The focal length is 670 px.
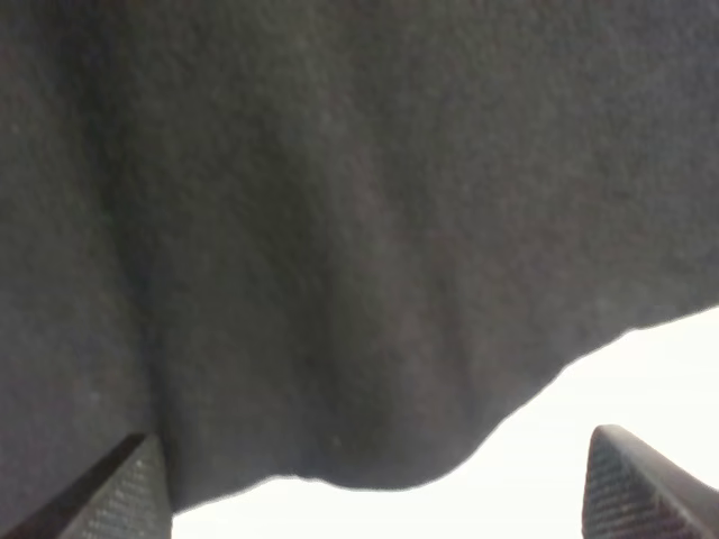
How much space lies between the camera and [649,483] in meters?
0.10

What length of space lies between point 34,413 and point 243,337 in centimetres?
3.8

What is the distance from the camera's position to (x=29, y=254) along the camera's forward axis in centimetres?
11.2

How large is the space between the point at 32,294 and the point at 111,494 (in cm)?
3.7

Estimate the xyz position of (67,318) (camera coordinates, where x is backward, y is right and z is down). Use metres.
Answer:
(-0.117, -0.049, 0.008)

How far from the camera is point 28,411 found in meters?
0.12

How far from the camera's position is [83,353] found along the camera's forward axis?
120 millimetres

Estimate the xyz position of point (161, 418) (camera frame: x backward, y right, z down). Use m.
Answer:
(-0.129, -0.037, 0.027)

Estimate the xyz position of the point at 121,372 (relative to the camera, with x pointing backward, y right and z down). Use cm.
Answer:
(-12.4, -4.3, 1.8)

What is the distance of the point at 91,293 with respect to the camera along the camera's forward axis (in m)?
0.12

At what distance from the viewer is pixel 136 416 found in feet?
0.42

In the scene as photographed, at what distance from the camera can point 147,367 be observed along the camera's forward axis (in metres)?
0.13

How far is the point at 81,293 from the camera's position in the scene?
0.386ft

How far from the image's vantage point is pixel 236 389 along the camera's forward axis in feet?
0.42
